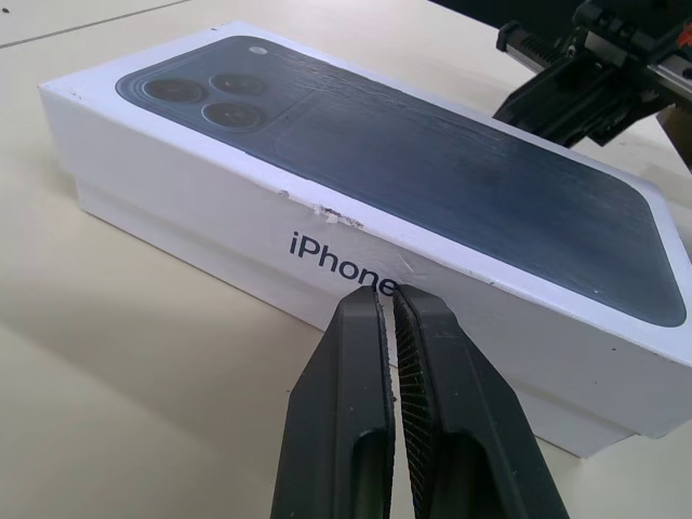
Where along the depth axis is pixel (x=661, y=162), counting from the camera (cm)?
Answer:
Depth: 34.6 centimeters.
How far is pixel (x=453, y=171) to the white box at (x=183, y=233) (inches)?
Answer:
Best guess: 3.2 inches.
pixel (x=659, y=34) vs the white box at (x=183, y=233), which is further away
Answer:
That's pixel (x=659, y=34).
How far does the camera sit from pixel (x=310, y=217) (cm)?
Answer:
That's 9.8 centimeters.
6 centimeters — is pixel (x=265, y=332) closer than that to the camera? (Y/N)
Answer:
N
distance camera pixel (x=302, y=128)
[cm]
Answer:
12.3 centimeters, roughly.
